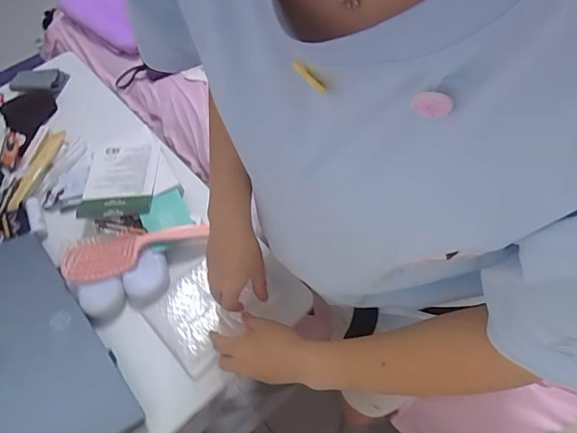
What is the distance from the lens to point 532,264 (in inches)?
8.48

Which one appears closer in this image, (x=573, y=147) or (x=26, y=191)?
(x=573, y=147)

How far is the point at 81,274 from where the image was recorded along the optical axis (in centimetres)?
59.9

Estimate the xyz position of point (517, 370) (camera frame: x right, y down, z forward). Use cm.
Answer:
(17.2, 11.6, 31.2)

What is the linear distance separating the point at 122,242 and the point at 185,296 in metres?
0.129

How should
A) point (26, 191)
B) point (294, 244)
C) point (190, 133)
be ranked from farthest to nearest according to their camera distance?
point (190, 133), point (26, 191), point (294, 244)

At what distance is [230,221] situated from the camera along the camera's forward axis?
1.549ft

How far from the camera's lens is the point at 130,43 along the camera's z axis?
3.920ft

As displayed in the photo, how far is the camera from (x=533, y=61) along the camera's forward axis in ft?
0.515

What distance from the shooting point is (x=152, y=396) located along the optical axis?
0.526 metres

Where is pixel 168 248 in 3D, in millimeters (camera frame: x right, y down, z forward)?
(-176, 48, 630)

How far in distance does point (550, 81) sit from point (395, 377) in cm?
27.8

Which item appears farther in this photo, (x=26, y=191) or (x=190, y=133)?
(x=190, y=133)

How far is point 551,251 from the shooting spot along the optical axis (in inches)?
7.93

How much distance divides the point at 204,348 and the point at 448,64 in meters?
0.488

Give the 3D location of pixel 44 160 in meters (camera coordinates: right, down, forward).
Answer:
(-0.434, -0.099, 0.765)

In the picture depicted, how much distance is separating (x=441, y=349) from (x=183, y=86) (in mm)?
960

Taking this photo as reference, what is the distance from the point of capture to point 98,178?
0.701 meters

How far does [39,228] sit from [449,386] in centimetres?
64.9

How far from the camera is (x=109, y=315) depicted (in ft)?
1.964

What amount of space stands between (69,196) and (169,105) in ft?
1.462

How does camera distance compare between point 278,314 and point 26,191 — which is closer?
point 278,314

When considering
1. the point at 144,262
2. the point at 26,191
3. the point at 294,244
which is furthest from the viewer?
the point at 26,191
